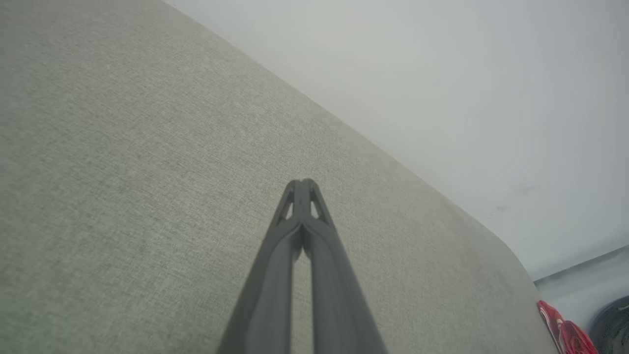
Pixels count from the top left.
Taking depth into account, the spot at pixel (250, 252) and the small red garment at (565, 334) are 0.601 metres apart.
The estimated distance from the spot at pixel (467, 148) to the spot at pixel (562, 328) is 0.448 metres.
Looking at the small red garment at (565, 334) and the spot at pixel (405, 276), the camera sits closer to the spot at pixel (405, 276).
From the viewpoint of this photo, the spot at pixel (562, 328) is 0.409 metres away.
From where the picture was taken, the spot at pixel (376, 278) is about 0.243 metres away.
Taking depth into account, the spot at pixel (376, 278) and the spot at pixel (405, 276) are 0.049 metres apart.
